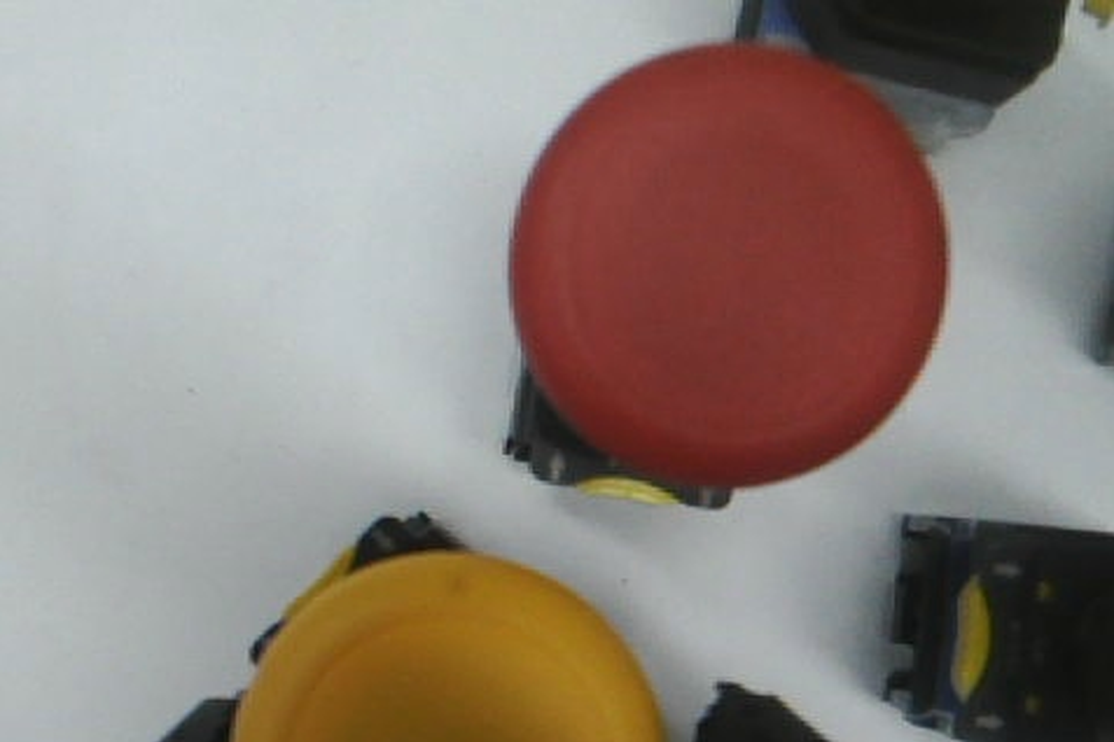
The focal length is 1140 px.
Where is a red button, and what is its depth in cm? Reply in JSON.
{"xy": [729, 246], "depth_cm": 9.9}
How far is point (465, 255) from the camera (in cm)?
17.4
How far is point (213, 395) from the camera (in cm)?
17.4
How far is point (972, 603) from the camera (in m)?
0.140
